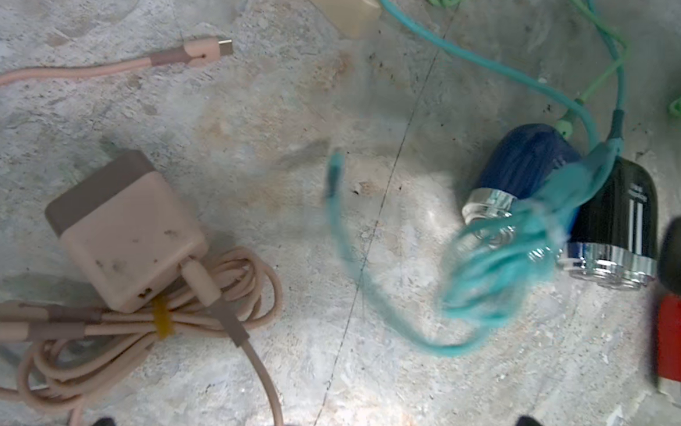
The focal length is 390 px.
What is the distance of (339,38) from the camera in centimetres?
20.9

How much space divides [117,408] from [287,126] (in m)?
0.140

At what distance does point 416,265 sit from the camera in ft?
0.704

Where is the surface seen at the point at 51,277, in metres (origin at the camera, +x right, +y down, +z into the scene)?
(-0.121, 0.025, 0.155)

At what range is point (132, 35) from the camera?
0.172 m

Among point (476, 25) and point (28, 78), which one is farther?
point (476, 25)

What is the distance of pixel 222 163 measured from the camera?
182 millimetres

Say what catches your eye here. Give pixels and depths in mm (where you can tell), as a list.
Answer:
- pink charger [127,228]: 139 mm
- black shaver [616,216]: 228 mm
- bundled teal cable [506,245]

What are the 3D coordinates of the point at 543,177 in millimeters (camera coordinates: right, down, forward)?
(105, -17, 212)

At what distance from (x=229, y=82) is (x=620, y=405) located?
0.295 meters

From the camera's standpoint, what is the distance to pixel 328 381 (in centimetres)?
19.2

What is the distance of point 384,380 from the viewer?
202 millimetres

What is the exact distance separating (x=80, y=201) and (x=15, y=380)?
2.97 inches

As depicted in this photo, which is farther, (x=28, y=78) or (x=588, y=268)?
(x=588, y=268)

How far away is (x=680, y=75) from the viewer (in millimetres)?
307

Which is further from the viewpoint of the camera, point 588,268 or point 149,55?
point 588,268

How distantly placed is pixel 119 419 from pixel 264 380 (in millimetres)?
63

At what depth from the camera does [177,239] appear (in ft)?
0.468
